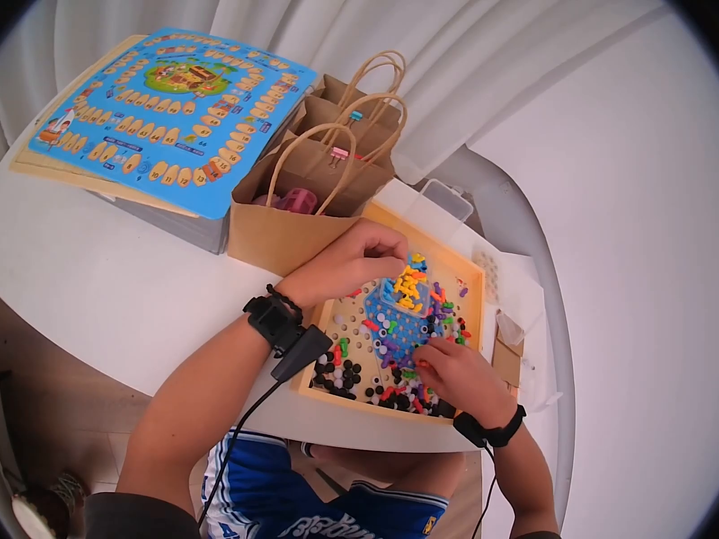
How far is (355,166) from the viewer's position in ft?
0.892

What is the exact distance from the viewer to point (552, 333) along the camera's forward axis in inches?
51.67

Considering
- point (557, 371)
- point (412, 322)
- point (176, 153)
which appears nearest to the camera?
point (176, 153)

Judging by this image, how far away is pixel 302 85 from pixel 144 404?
16.38 inches

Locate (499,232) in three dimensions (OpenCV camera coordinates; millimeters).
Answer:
(984, -272, 1762)

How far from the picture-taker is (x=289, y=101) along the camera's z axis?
28.1cm

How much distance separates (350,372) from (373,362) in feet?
0.132

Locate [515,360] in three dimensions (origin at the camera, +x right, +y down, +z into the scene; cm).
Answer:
(35.8, 20.2, 53.6)

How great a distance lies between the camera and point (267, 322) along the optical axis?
24.3cm

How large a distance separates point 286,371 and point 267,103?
29.5 cm

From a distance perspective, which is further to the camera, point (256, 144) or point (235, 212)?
point (256, 144)

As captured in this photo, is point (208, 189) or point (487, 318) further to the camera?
point (487, 318)

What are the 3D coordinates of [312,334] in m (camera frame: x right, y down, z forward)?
(-0.047, 0.066, 0.273)

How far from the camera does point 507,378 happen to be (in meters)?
0.503

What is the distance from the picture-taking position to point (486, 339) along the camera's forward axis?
0.522 metres

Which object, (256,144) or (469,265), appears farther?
(469,265)

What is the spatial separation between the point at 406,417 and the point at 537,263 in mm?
1521

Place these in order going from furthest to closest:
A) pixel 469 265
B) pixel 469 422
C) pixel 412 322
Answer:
pixel 469 265 > pixel 412 322 > pixel 469 422

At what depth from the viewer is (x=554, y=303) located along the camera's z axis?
4.262ft

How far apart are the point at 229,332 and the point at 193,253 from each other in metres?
0.115

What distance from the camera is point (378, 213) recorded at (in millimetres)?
425

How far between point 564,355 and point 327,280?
154.3cm

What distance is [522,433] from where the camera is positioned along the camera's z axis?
0.916 ft
